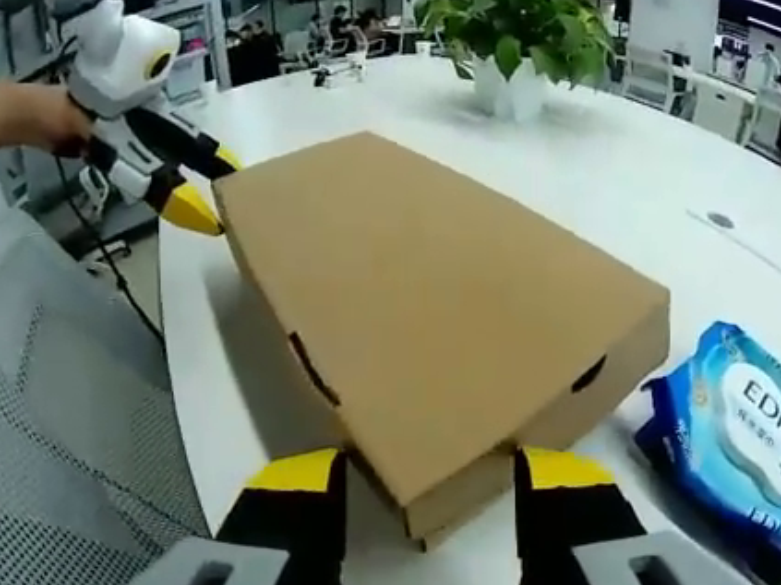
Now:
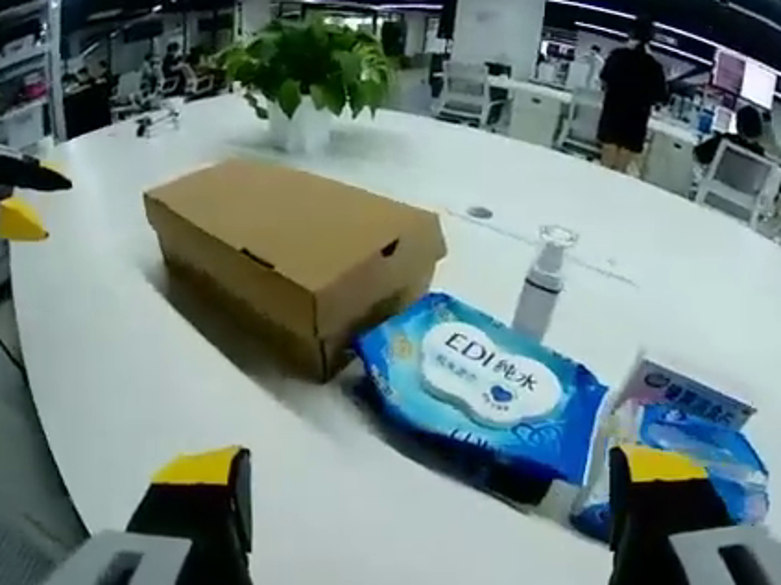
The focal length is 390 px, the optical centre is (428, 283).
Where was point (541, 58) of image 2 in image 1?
[717, 51]
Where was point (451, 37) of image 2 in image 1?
[627, 21]
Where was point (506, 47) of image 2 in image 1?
[684, 36]
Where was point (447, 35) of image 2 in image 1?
[624, 19]
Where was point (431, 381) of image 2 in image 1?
[734, 443]
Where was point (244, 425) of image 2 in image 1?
hidden
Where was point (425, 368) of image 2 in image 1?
[728, 425]
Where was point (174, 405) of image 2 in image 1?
hidden
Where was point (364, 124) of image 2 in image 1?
[579, 100]
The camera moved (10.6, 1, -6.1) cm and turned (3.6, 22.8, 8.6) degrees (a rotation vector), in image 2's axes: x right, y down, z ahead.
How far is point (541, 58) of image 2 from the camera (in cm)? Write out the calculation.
In image 1: (717, 51)
Lens distortion: too large to triangulate
Depth ~ 501.0 cm
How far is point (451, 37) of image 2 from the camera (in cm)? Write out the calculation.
In image 1: (627, 21)
Lens distortion: too large to triangulate
Depth ~ 502.6 cm
